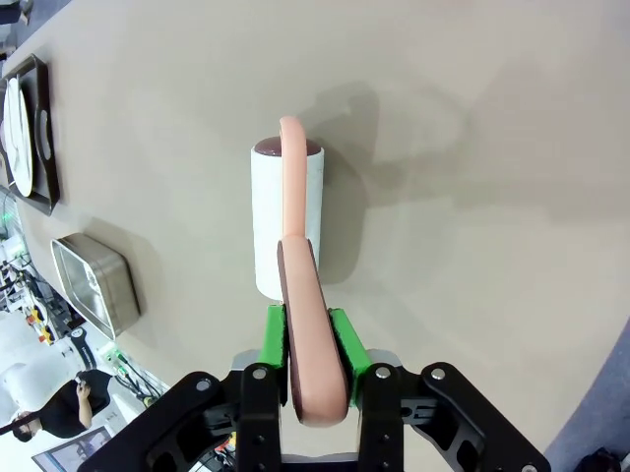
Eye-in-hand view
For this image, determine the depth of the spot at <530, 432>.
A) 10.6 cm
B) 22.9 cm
B
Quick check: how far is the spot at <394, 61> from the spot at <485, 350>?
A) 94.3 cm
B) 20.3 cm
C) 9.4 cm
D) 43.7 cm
B
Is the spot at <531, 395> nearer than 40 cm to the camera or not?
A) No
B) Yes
B
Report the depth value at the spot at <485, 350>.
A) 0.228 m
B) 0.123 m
A
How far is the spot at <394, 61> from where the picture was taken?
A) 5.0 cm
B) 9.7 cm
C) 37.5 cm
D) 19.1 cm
D
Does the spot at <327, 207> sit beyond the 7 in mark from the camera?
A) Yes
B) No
A
